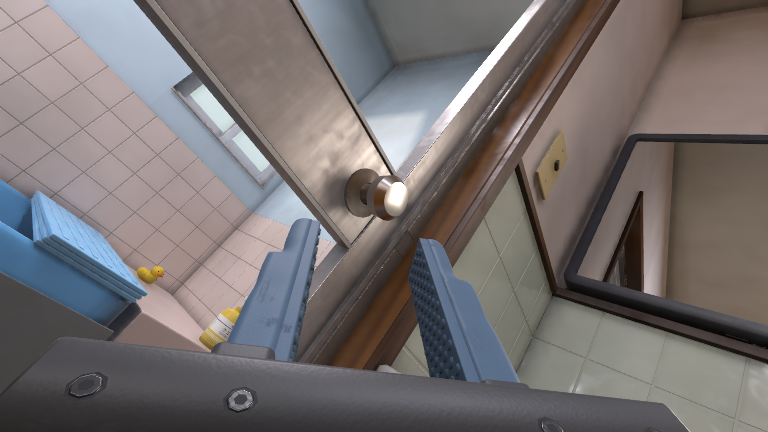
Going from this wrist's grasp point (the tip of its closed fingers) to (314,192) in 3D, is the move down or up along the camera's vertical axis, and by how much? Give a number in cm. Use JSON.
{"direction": "up", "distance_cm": 4.1}

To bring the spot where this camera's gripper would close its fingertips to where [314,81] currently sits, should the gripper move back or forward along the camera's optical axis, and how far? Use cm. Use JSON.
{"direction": "forward", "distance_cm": 22.9}

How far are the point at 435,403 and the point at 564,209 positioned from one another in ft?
2.721

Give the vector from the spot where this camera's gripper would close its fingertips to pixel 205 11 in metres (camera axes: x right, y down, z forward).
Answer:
(-0.140, -0.184, 0.148)

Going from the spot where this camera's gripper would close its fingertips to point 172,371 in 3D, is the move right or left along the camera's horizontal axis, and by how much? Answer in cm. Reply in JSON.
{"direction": "left", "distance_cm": 2.5}

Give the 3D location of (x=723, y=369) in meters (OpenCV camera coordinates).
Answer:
(0.564, 0.255, 0.600)

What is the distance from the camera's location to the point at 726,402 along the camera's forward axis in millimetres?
572

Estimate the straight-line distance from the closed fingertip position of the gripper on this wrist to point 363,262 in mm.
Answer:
327

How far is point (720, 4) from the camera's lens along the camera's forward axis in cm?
120.7

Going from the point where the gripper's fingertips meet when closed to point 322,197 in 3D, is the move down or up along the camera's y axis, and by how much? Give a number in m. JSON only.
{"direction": "up", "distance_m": 0.035}

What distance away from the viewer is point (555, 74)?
64.3 cm

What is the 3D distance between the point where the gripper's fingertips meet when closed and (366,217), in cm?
31.6

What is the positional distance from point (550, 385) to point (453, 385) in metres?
0.764

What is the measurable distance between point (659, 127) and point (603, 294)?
58.3 centimetres

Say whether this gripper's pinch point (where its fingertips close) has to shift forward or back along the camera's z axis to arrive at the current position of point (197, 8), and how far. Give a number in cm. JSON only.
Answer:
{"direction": "forward", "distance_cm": 14.3}

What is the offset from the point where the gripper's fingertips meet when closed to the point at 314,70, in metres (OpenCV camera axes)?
(-0.065, -0.167, 0.227)

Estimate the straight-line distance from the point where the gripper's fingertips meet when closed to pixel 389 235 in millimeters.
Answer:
349

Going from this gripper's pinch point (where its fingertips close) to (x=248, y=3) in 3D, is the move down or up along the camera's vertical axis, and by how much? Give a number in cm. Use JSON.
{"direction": "up", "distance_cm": 20.4}

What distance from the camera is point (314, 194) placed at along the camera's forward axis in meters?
0.405

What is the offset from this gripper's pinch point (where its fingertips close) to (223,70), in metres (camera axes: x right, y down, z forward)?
(-0.133, -0.142, 0.165)
